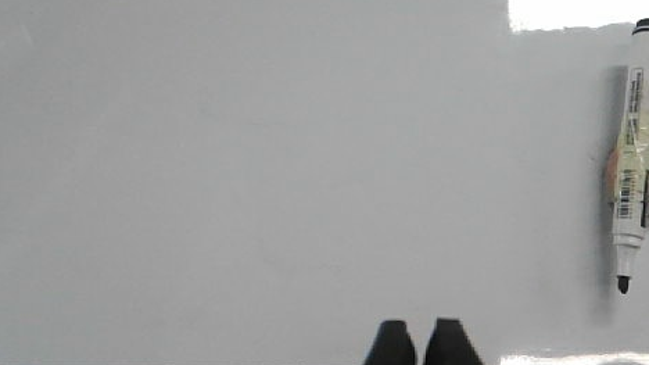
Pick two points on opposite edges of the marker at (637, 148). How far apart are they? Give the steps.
Actual span ≈ 11.7 cm
Endpoints: (637, 22), (637, 253)
Span in the image = 253 - 22 = 231 px
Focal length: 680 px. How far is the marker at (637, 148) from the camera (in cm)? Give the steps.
Distance from the camera = focal length · actual span / span in the image = 680 · 11.7 / 231 = 34.4 cm
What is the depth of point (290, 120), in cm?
36.2
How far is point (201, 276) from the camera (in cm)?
33.6
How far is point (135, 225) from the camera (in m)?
0.345
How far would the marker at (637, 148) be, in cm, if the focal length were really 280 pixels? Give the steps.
Distance from the camera = focal length · actual span / span in the image = 280 · 11.7 / 231 = 14.2 cm
